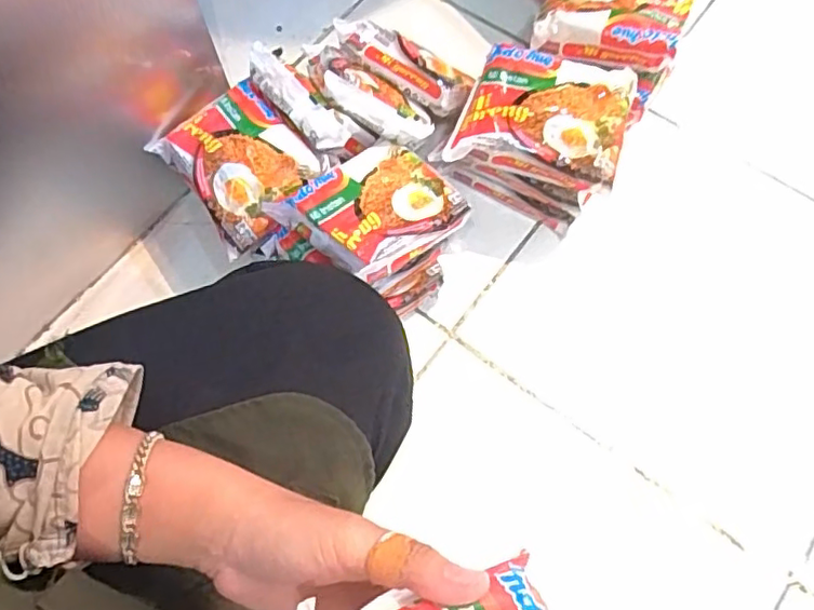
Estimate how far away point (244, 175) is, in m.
0.515
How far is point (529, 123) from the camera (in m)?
0.514
